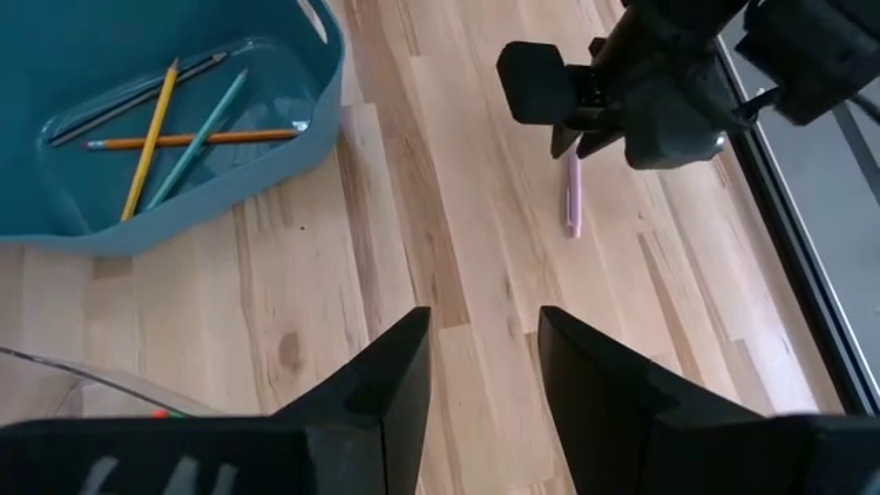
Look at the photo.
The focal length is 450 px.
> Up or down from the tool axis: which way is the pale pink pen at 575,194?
down
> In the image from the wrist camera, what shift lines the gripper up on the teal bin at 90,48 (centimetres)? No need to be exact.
left 31 cm, then up 8 cm
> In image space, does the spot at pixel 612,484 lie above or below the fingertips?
below
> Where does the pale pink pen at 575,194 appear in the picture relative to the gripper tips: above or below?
above
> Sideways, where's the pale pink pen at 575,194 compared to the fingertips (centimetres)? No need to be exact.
right 11 cm
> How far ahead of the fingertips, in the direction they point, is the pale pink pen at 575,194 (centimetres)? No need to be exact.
33 cm
